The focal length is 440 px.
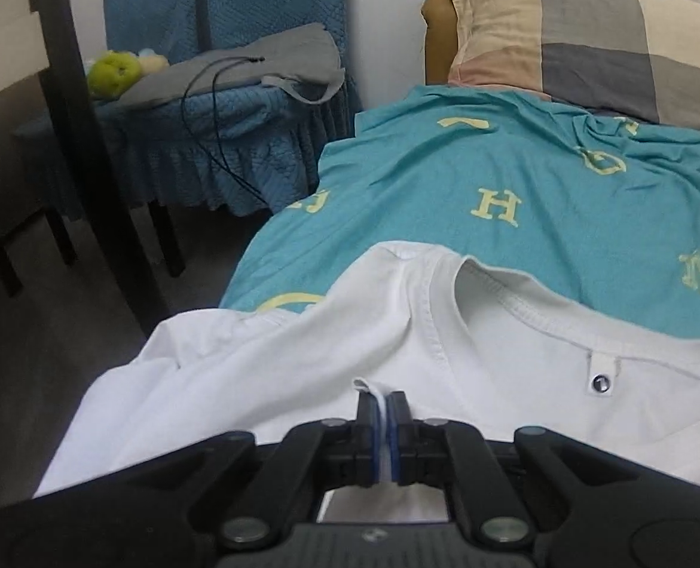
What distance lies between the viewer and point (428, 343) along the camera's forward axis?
18.6cm

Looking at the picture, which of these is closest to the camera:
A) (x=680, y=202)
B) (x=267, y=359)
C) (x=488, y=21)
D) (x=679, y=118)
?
(x=267, y=359)

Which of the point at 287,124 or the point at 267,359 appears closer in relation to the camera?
the point at 267,359

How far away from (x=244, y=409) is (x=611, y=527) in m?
0.145

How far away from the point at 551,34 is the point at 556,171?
0.330 metres

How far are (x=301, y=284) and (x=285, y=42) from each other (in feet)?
2.813

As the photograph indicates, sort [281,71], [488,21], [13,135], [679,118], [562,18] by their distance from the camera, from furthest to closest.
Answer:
[13,135] → [281,71] → [488,21] → [562,18] → [679,118]

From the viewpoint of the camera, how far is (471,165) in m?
0.426

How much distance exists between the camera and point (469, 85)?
0.639 m

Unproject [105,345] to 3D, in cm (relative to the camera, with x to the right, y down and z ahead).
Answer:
(-55.8, 13.5, 89.8)

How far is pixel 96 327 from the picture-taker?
95.1cm

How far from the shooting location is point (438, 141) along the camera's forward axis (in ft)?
1.537

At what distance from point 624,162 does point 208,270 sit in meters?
0.914

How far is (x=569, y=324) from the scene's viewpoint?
7.87 inches

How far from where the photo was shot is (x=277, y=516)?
6.2cm

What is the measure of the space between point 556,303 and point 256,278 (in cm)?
23.5

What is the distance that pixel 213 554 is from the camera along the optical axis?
54 mm

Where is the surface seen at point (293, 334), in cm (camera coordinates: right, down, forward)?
(-2.4, 2.1, 18.5)

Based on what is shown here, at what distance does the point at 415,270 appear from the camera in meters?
0.206

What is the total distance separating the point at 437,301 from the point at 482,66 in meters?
0.586

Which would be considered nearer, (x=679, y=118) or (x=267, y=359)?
(x=267, y=359)

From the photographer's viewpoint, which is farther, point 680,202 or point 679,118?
point 679,118

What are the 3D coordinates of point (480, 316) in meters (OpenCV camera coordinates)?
(0.060, 0.015, 0.198)
